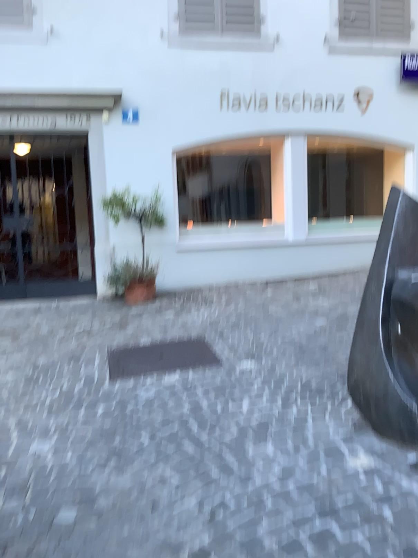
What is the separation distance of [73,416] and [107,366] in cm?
63

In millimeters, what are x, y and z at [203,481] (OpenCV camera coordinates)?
(-25, 893, 2452)

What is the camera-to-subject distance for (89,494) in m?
2.43

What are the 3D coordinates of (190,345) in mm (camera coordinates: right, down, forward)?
(-142, 512, 4238)

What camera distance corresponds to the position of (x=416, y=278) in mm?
2361

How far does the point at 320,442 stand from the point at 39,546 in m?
1.32

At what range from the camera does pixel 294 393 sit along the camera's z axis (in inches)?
131

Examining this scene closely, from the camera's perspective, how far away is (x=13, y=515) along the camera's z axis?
235 centimetres

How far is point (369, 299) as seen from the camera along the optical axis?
263 centimetres

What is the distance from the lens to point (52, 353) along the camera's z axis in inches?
169

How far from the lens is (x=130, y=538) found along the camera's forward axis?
2104 mm

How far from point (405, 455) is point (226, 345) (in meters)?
2.07

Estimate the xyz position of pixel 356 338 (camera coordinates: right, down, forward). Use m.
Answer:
(0.71, 0.29, 2.67)

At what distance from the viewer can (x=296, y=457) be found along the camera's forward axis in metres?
2.56

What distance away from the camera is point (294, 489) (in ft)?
7.56
